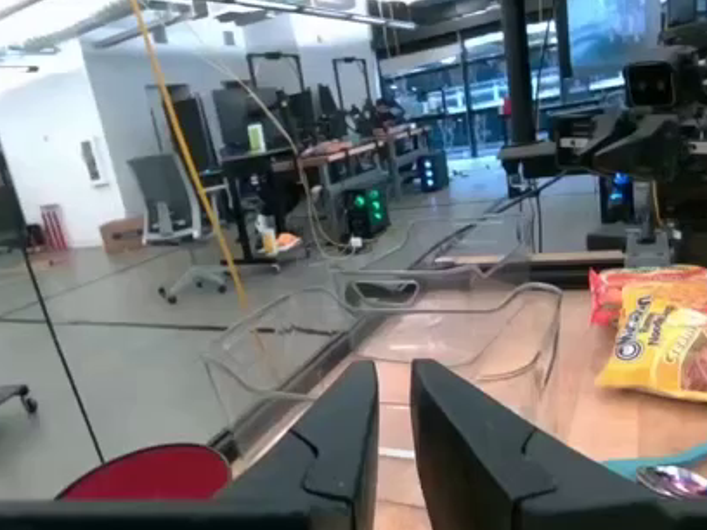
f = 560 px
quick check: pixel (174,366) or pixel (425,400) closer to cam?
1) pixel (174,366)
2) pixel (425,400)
2
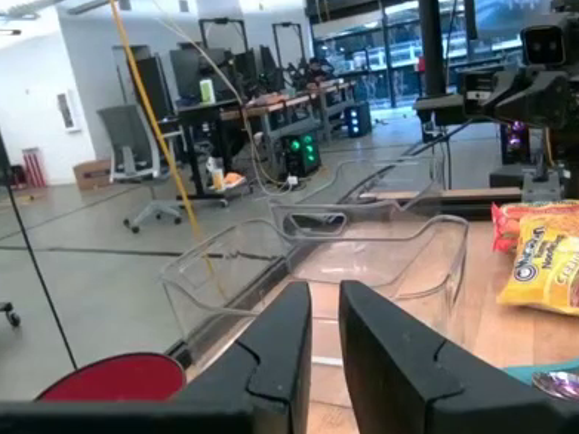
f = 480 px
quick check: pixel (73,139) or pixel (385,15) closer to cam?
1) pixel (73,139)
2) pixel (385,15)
2
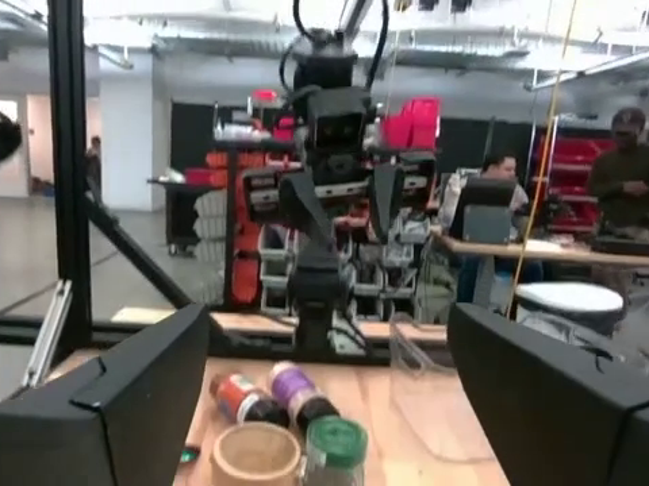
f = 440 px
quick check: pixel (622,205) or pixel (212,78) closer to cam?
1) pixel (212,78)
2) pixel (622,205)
2
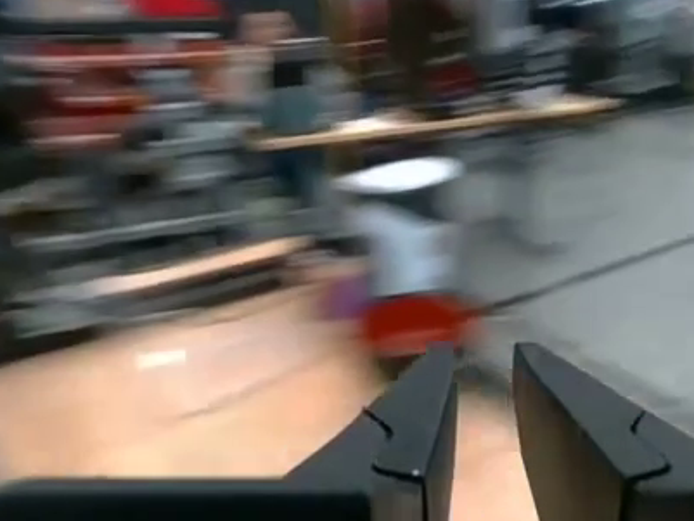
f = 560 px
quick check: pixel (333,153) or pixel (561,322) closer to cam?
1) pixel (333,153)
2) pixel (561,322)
2
